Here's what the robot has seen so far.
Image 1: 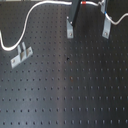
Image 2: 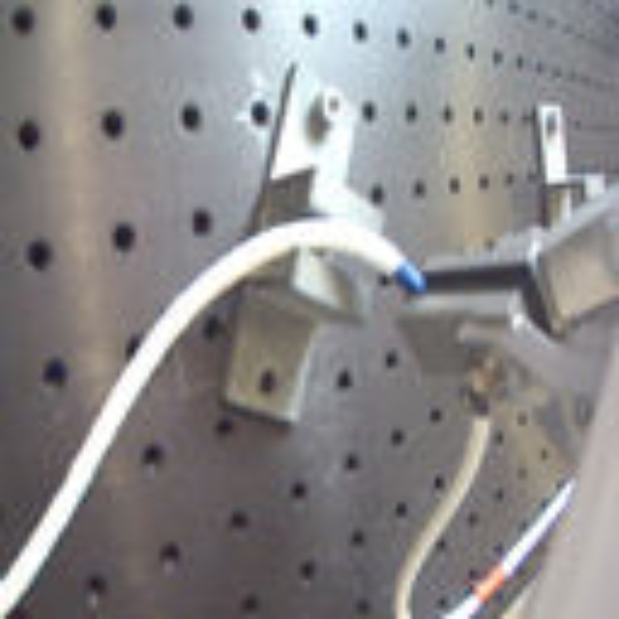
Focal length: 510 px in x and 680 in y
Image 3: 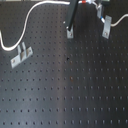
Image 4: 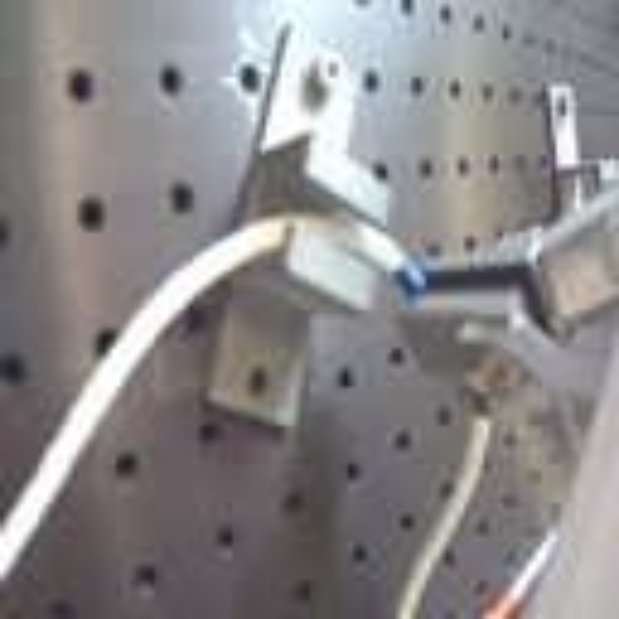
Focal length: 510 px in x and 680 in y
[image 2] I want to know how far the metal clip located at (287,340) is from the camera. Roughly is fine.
0.17 m

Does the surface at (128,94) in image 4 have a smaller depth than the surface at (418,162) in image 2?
yes

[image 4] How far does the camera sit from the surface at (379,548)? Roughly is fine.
0.18 m

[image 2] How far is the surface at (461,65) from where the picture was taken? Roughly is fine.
0.22 m

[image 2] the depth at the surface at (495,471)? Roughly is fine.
0.25 m

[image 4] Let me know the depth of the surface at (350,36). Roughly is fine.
0.16 m

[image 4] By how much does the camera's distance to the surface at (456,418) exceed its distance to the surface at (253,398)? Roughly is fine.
0.06 m

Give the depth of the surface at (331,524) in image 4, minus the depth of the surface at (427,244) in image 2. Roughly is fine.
-0.05 m

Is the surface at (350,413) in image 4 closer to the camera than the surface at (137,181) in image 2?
no

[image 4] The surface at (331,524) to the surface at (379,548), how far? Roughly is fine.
0.03 m

